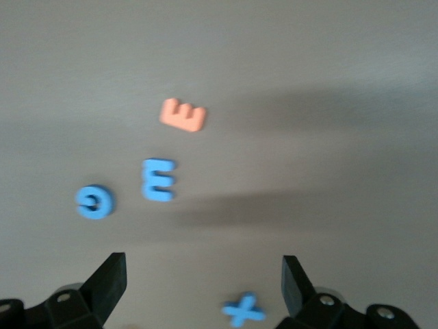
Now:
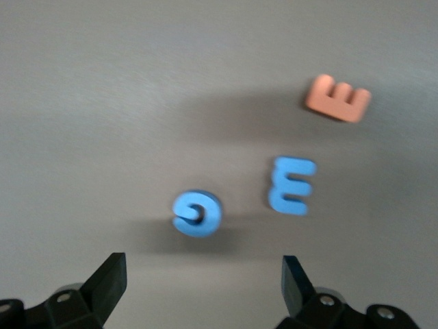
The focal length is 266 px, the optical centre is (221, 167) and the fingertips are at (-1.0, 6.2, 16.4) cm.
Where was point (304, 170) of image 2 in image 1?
[166, 168]
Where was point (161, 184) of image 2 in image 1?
[66, 181]
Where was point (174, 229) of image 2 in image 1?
[77, 214]
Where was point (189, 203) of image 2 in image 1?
[87, 195]
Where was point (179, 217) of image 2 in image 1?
[80, 205]
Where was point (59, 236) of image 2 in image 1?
out of view
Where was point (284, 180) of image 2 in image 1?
[151, 176]
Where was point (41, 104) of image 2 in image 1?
out of view
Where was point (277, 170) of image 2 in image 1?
[145, 169]
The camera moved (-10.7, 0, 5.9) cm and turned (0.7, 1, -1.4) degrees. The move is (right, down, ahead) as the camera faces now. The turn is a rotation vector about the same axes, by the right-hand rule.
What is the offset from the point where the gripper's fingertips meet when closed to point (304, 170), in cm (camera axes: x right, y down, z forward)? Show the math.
Same point in image 1: (166, 168)
Lens distortion: small
Corrected for the turn = (166, 168) rotated by (-0.7, -1, 1.4) degrees = (161, 170)
Parallax in x = 161 - 304 = -143 px
Pixels from centre = 161 - 221 = -60 px
Depth = (focal length * move right - pixels from centre * move ahead) / parallax = (266 * (-10.7) - (-60) * 5.9) / (-143) = (-2846.2 - (-354)) / (-143) = -2492.2 / (-143) = 17.4 cm
Right of the camera = (x - centre x) * depth / focal length = (304 - 221) * 17.4 / 266 = 5.4 cm
Down from the camera = (y - centre y) * depth / focal length = (170 - 167) * 17.4 / 266 = 0.2 cm
Offset = (right, down, depth) - fingertips = (5.4, 0.2, 17.4) - (-1.0, 6.2, 16.4) = (6.4, -6.0, 1.0) cm
Between the fingers? no
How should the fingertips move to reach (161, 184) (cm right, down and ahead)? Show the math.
Same point in image 1: (66, 181)
Lens distortion: small
Corrected for the turn = (66, 181) rotated by (-0.7, -1, 1.4) degrees = (59, 181)
Parallax in x = 59 - 161 = -102 px
Pixels from centre = 59 - 221 = -162 px
Depth = (focal length * move right - pixels from centre * move ahead) / parallax = (266 * (-10.7) - (-162) * 5.9) / (-102) = (-2846.2 - (-955.8)) / (-102) = -1890.4 / (-102) = 18.5 cm
Right of the camera = (x - centre x) * depth / focal length = (161 - 221) * 18.5 / 266 = -4.2 cm
Down from the camera = (y - centre y) * depth / focal length = (184 - 167) * 18.5 / 266 = 1.2 cm
Offset = (right, down, depth) - fingertips = (-4.2, 1.2, 18.5) - (-1.0, 6.2, 16.4) = (-3.2, -5.0, 2.1) cm
Between the fingers? no
